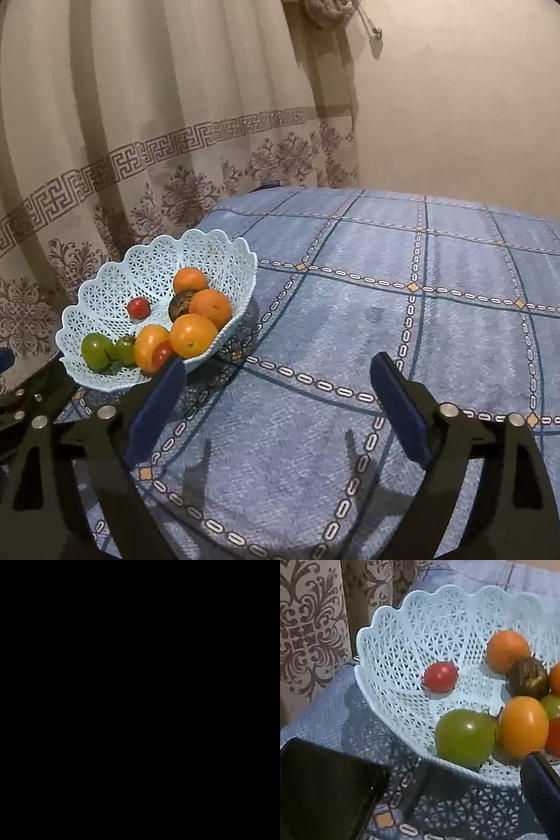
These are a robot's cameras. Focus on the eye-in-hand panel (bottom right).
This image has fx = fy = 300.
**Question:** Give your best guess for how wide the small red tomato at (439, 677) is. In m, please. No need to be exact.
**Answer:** I'd estimate 0.03 metres.

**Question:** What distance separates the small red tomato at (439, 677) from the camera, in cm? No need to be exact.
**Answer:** About 23 centimetres from the camera.

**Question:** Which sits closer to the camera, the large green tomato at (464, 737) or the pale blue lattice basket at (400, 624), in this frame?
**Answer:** The large green tomato, I think.

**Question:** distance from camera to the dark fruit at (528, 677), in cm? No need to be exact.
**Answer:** The camera is 22 centimetres from the dark fruit at (528, 677).

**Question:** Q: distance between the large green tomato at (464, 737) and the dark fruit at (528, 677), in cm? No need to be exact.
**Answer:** Close to 10 centimetres.

